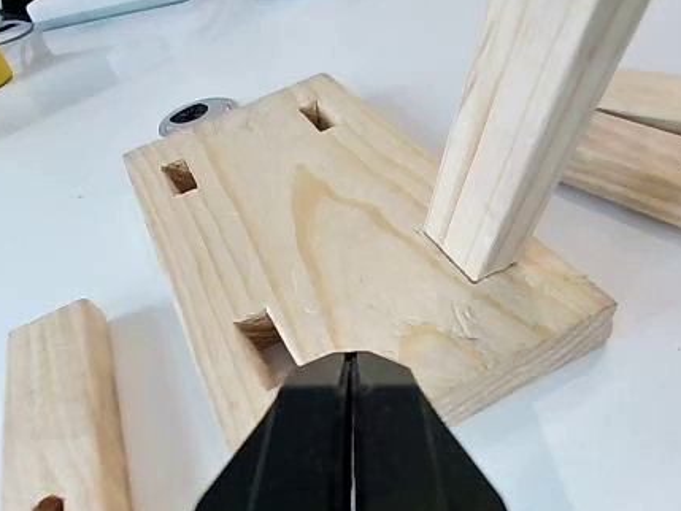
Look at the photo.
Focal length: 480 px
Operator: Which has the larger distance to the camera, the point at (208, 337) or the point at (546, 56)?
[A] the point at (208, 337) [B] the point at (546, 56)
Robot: A
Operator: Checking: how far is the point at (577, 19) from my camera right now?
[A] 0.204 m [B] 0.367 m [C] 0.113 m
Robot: C
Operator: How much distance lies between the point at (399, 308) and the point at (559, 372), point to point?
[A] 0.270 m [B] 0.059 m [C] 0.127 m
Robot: B
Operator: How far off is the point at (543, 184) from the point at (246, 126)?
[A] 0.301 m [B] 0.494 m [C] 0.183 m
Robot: C
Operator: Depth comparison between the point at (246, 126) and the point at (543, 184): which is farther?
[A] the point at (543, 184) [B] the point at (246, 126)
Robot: B
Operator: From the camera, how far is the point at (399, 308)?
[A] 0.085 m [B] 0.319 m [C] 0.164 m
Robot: C
